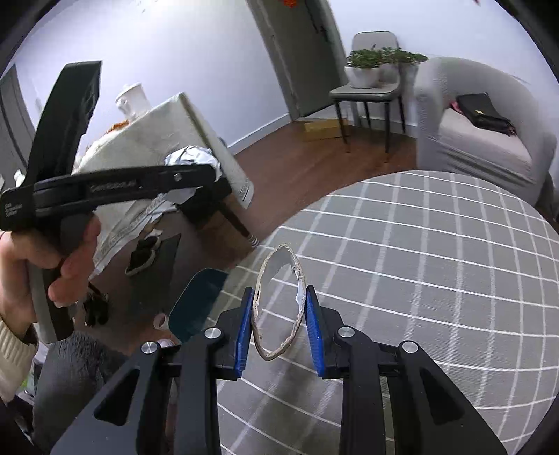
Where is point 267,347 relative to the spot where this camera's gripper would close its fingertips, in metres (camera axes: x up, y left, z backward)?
(-0.056, 0.011, -0.034)

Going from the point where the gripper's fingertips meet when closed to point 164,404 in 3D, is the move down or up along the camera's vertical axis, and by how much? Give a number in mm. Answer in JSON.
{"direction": "down", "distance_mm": 23}

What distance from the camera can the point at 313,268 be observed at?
20.2 centimetres

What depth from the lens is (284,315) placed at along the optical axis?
0.586ft

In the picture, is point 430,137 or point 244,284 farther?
point 430,137

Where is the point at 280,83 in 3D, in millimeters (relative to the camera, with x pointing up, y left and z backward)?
(1648, -20, -1886)

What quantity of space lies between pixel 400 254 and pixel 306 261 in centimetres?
9.3

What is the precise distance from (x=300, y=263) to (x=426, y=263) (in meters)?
0.124

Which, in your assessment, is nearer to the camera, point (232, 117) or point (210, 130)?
point (210, 130)

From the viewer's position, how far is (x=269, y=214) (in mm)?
1142

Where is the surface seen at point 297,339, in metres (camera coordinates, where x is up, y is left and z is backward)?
(-0.084, -0.015, -0.160)

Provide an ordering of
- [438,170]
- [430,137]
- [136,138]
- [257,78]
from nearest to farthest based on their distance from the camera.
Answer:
[136,138], [430,137], [438,170], [257,78]

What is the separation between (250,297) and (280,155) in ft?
5.365

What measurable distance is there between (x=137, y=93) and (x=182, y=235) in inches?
38.98

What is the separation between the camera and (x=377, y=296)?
16.2 cm

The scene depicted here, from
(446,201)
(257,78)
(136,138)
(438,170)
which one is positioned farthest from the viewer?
(257,78)

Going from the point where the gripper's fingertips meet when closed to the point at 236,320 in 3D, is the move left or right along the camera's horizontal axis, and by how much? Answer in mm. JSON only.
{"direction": "left", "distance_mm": 21}

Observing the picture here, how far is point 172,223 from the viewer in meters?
1.451

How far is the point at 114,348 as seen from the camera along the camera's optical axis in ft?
2.685

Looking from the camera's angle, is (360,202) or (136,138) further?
(136,138)

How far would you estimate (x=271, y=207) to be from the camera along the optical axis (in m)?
1.178

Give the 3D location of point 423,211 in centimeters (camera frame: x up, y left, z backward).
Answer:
(2.9, -16.4, -20.1)

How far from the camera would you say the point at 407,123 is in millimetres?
1220

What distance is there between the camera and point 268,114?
1.990 m

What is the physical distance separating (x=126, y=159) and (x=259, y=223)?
755 millimetres

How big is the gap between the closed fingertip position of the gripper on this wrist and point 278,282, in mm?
75

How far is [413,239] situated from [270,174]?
4.409ft
